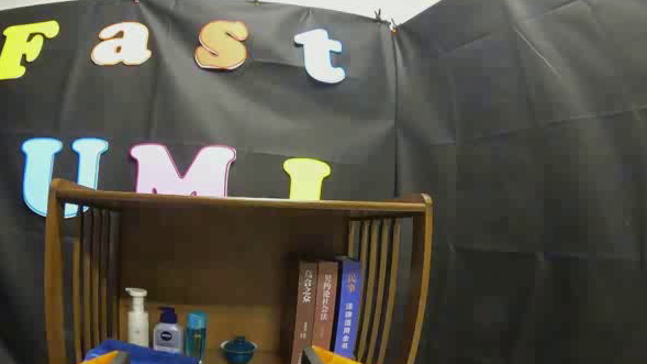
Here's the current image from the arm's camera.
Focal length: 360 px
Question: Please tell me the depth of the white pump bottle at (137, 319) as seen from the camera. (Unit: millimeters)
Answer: 565

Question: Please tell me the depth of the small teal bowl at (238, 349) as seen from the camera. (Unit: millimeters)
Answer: 629

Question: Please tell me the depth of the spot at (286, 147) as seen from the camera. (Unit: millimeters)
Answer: 1215

